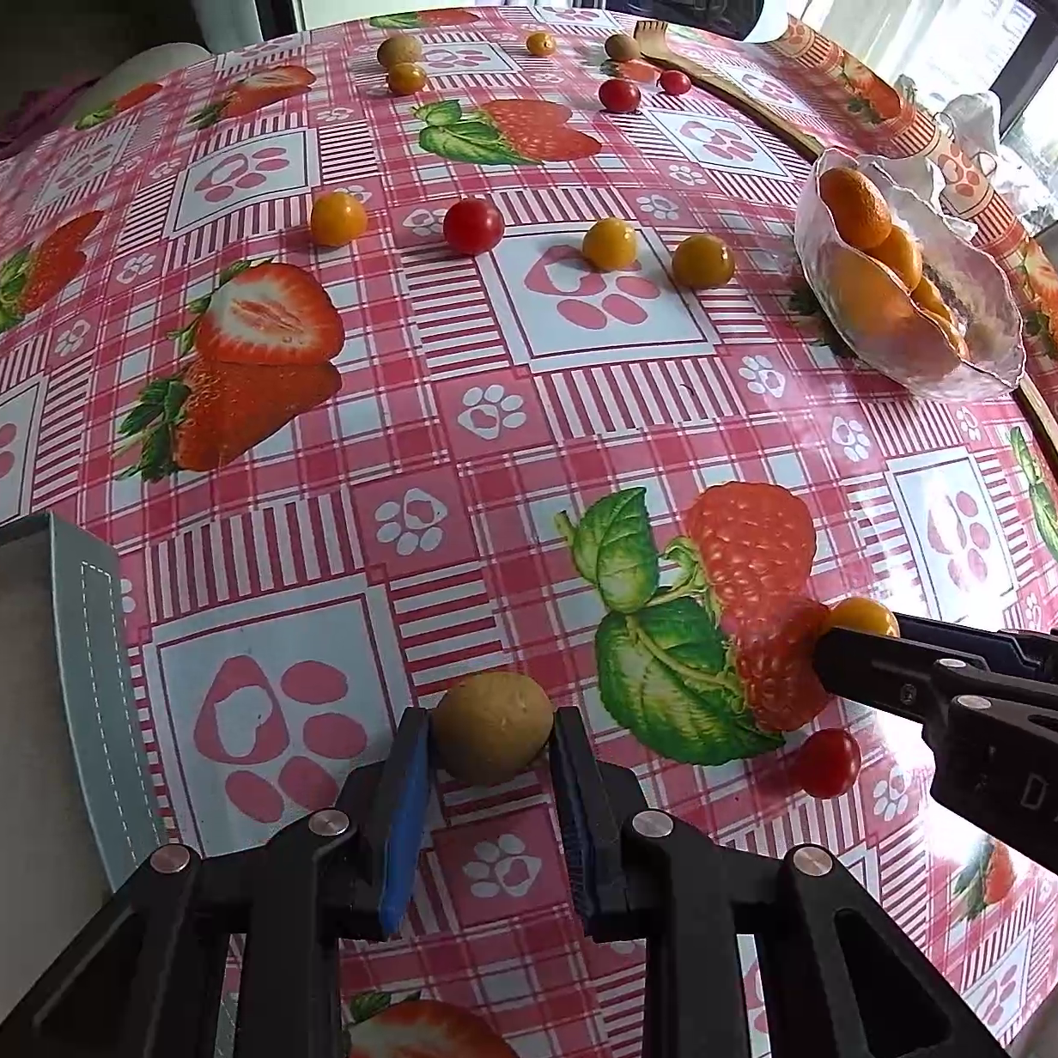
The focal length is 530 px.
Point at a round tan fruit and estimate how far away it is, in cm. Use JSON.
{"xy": [494, 722], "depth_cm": 10.7}
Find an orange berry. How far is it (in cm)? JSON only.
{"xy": [856, 203], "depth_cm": 12.9}
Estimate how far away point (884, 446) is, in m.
0.157
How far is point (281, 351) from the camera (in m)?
0.150
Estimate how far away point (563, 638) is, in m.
0.136
